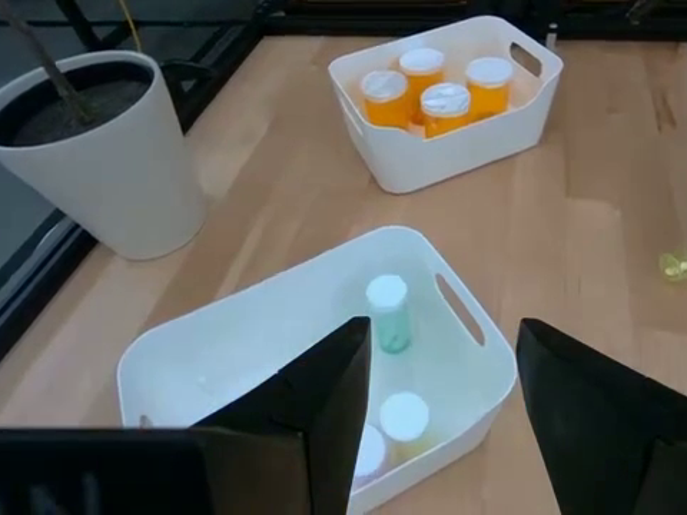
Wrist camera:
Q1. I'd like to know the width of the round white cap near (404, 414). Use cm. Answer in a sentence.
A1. The width of the round white cap near (404, 414) is 2.6 cm.

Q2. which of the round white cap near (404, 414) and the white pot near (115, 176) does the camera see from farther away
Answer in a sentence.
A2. When the round white cap near (404, 414) and the white pot near (115, 176) are compared by camera distance, the farther is the white pot.

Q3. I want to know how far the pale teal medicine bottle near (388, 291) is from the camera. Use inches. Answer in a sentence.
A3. In camera coordinates, the pale teal medicine bottle near (388, 291) has a depth of 11.8 in.

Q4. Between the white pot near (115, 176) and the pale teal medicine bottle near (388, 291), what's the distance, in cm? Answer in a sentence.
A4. From the white pot near (115, 176) to the pale teal medicine bottle near (388, 291) it is 22.5 cm.

